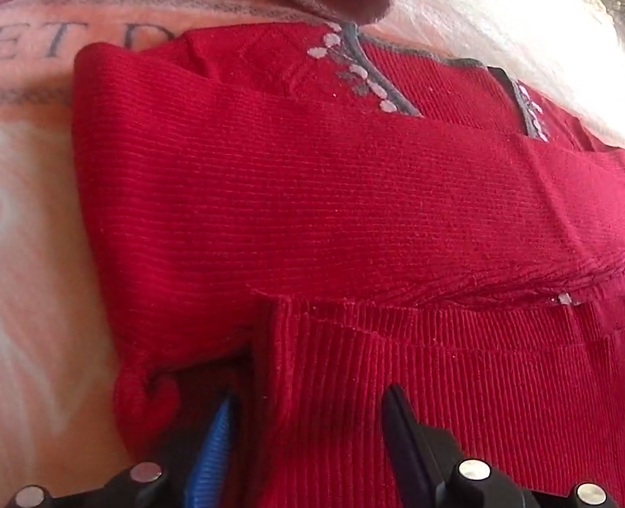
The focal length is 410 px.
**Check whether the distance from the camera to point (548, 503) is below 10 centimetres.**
Yep

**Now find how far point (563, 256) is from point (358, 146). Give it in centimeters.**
12.6 centimetres

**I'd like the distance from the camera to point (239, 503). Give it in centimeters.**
10.1 centimetres

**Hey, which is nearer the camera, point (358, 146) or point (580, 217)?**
Point (358, 146)

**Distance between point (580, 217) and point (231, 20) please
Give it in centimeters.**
25.7 centimetres

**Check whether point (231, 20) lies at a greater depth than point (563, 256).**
Yep

